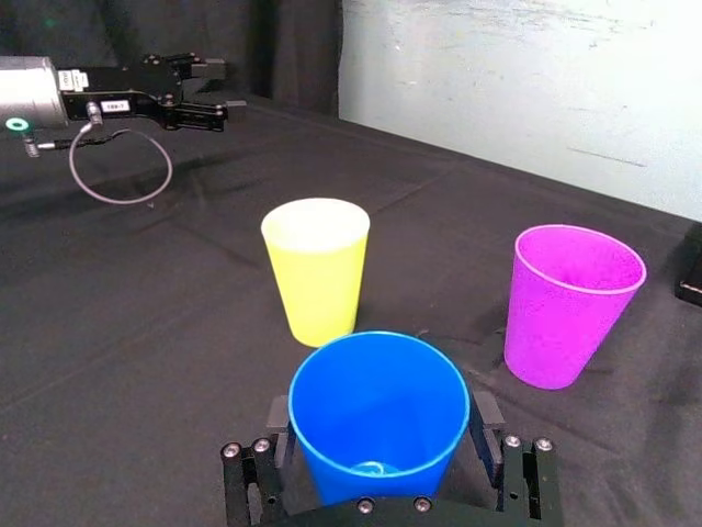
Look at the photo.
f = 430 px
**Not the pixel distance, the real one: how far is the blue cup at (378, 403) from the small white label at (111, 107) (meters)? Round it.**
Close to 0.35 meters.

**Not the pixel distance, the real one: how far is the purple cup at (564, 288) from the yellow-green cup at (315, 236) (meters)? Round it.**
Close to 0.15 meters.

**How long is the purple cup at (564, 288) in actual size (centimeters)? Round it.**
around 9 centimeters

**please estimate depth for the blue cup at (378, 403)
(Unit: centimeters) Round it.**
20 centimeters, roughly.

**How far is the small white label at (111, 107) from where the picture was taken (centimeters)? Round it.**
Depth: 37 centimeters.

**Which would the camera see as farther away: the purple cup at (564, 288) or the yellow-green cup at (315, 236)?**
The yellow-green cup is further away.

